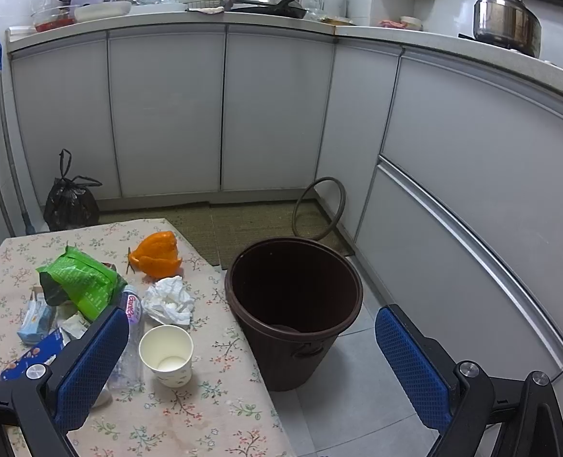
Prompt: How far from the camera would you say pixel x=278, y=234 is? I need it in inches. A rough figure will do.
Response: Roughly 45 in.

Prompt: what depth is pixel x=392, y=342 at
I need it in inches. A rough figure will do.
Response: Depth: 4 in.

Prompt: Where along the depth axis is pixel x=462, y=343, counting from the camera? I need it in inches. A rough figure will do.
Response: Depth: 21 in.

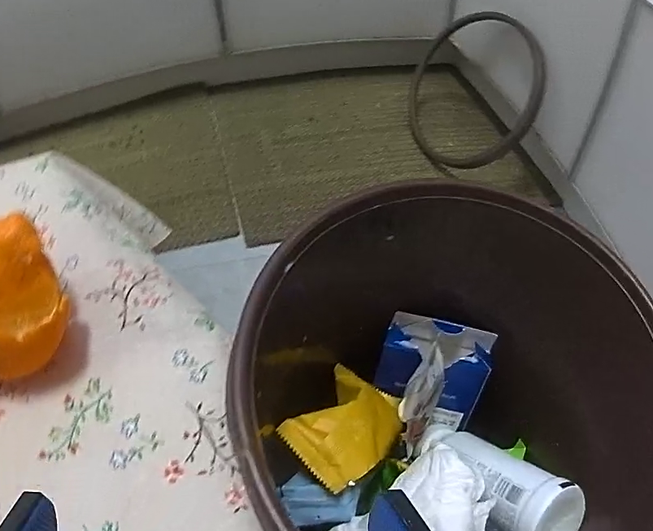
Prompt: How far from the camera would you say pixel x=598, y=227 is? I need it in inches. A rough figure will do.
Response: Roughly 23 in.

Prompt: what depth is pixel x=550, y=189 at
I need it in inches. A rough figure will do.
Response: Depth: 29 in.

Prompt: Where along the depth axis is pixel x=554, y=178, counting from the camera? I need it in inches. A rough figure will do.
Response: Depth: 28 in.

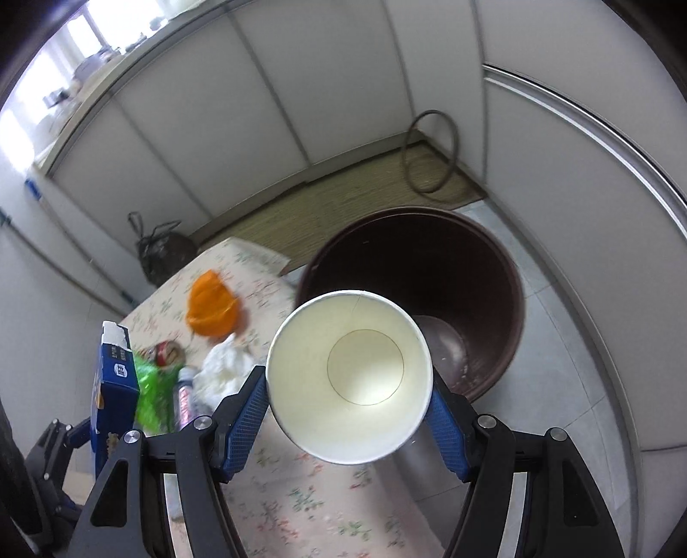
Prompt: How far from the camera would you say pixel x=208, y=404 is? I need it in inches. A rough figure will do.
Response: Roughly 11 in.

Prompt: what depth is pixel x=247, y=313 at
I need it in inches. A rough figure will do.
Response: Depth: 14 in.

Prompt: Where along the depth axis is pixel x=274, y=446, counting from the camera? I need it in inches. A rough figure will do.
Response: Depth: 10 in.

